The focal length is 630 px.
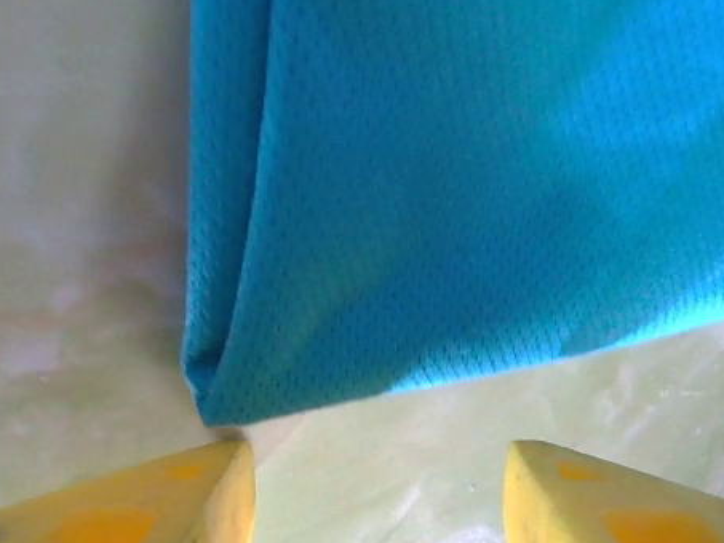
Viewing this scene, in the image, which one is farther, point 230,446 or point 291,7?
point 230,446

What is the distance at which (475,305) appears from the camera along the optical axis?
95mm

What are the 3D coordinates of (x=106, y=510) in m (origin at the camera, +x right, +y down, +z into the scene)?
(-0.029, 0.027, 0.073)

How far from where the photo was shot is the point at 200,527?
2.86 inches

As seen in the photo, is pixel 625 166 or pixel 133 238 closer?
pixel 133 238

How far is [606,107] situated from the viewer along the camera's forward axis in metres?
0.09

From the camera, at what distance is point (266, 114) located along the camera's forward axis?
0.07 m

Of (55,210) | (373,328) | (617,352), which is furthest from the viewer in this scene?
(617,352)

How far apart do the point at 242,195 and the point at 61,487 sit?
0.144ft

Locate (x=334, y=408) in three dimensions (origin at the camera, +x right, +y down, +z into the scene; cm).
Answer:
(-0.4, 2.1, 9.9)

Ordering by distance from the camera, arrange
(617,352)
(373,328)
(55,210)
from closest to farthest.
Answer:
1. (55,210)
2. (373,328)
3. (617,352)

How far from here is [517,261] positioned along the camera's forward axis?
0.09 metres

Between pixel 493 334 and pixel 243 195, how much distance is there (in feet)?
0.16

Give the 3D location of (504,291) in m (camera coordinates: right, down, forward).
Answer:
(0.022, 0.003, 0.096)

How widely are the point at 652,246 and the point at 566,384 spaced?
39 mm

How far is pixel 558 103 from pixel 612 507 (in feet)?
0.17

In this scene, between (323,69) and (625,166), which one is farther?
(625,166)

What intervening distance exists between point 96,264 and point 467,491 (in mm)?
97

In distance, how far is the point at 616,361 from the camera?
0.14 meters

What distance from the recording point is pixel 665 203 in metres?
0.10

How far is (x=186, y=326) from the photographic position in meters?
0.08

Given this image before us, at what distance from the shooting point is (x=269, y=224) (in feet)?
0.24

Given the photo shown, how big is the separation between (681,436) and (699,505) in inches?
4.98
